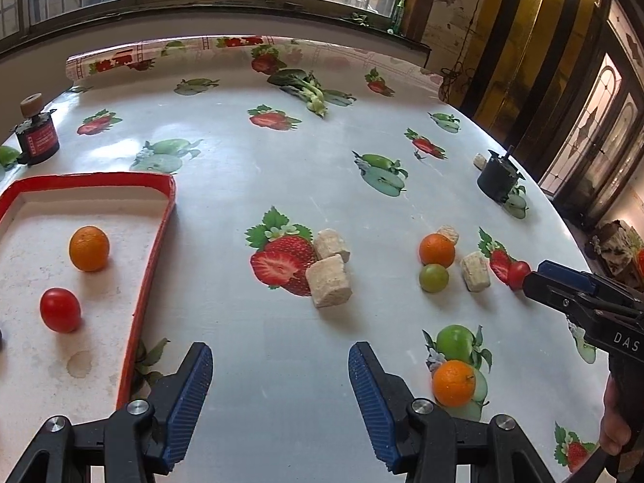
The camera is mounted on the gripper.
> If the image were flipped horizontally, which would be further left, the red tomato at pixel x=58, y=306 or the beige chunk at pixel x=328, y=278? Format: JSON
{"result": "the beige chunk"}
> Which side edge of the frame is the red tomato at pixel x=58, y=306 farthest from: left or right? Format: JSON
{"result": "right"}
